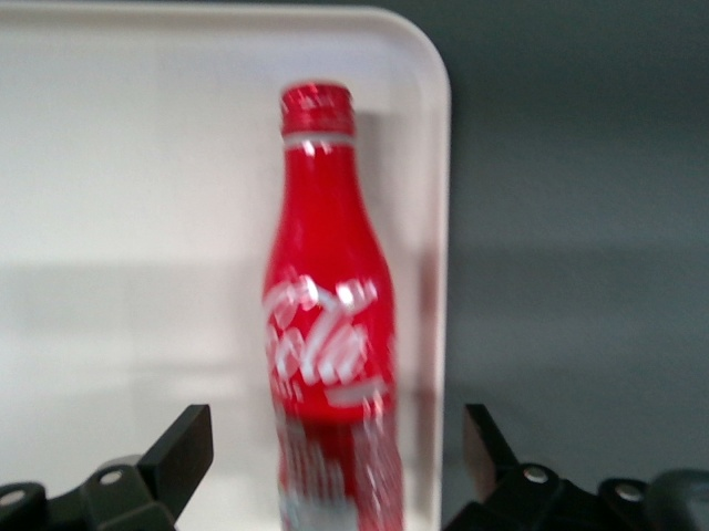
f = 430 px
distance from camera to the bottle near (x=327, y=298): 15.2 centimeters.
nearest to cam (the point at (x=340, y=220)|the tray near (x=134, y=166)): The point at (x=340, y=220).
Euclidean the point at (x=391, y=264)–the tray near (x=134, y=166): 12.4 centimeters.
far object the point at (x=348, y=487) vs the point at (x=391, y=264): The point at (x=391, y=264).
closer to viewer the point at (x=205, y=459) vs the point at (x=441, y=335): The point at (x=205, y=459).
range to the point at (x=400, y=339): 20.2 centimeters.
